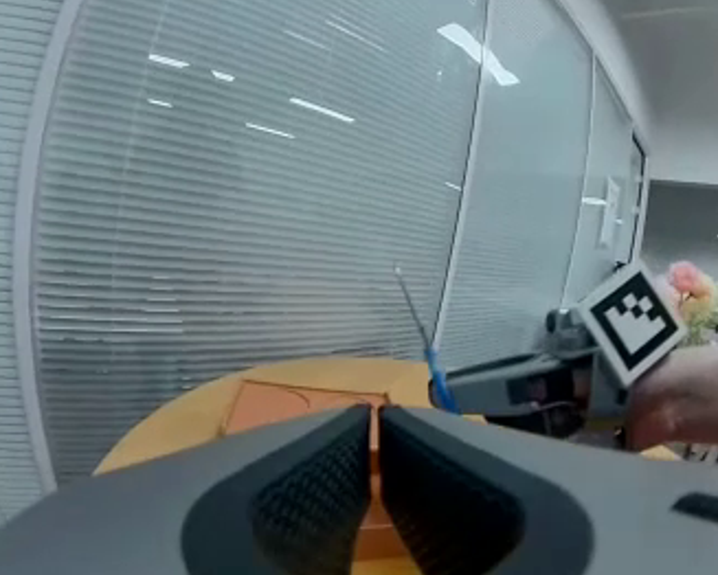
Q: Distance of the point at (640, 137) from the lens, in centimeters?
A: Close to 232.5 cm.
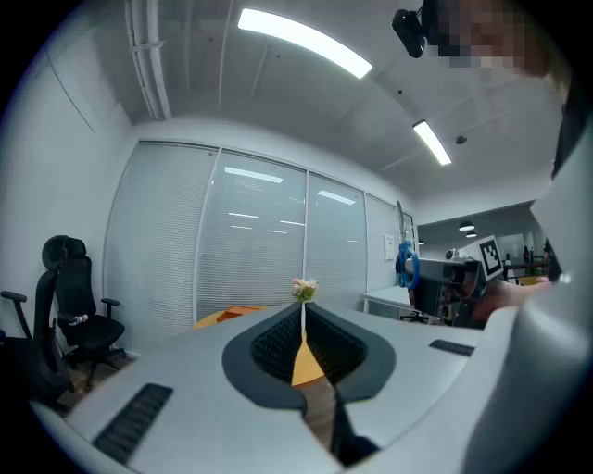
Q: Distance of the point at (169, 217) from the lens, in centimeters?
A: Close to 102.6 cm.
